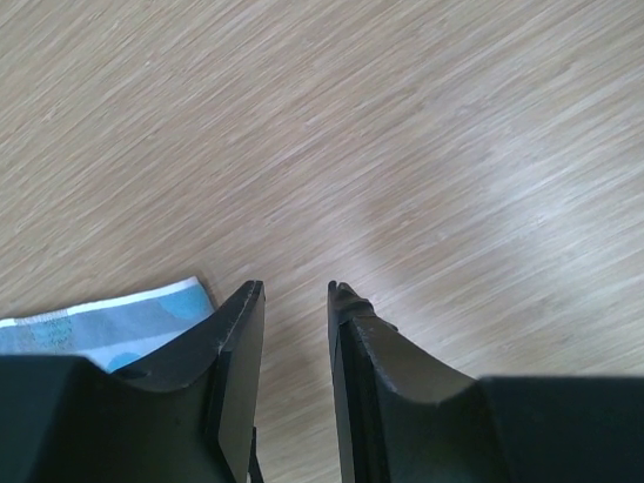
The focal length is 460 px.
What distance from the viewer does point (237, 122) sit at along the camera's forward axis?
0.34m

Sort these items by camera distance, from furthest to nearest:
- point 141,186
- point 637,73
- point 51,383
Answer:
point 141,186, point 637,73, point 51,383

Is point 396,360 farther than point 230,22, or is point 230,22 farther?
point 230,22

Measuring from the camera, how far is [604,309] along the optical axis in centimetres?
31.2

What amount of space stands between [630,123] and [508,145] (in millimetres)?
73

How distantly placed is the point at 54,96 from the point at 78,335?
0.20 m

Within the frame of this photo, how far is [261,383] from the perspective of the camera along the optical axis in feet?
1.20

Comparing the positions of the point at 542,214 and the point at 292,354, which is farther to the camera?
the point at 292,354

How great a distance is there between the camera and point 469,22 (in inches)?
12.07

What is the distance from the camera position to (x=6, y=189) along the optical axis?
39.2 centimetres

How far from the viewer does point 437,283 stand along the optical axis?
0.33 metres

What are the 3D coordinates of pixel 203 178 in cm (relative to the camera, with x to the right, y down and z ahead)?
(-9.2, -4.9, 35.5)

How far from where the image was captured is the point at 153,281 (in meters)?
0.37

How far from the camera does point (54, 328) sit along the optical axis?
0.38 metres

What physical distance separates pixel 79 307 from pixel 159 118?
169 mm

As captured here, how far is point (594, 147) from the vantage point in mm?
302

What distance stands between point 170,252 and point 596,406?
1.191 ft

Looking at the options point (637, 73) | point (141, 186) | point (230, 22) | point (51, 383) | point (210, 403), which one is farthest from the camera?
point (141, 186)

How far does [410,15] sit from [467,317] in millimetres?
213

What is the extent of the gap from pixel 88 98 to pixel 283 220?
19.2 cm

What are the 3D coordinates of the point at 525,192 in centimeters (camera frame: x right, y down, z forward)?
(13.6, -3.3, 31.3)

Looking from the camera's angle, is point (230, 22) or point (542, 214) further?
point (230, 22)

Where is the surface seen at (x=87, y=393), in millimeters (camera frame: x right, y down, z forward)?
(-19, 12, 37)
